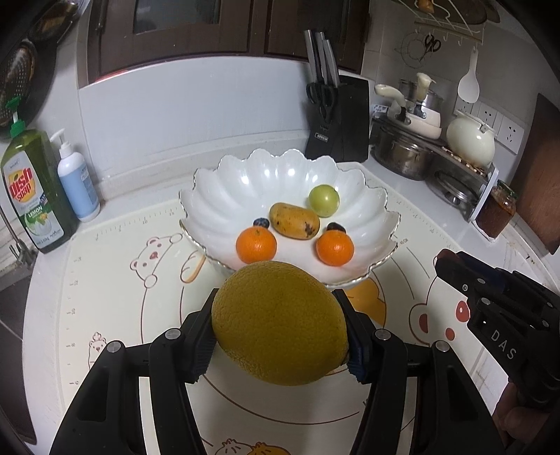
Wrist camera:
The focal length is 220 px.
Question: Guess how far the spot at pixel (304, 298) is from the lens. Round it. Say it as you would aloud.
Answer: Eight centimetres

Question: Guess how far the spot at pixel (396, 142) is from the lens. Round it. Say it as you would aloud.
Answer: Forty-eight centimetres

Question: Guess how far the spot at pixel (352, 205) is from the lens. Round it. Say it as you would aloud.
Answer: Thirty-three centimetres

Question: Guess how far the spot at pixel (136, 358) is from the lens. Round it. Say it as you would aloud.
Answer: Six centimetres

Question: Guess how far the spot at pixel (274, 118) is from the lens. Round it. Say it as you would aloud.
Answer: Forty-six centimetres

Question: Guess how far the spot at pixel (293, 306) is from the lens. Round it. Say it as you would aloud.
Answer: Eight centimetres

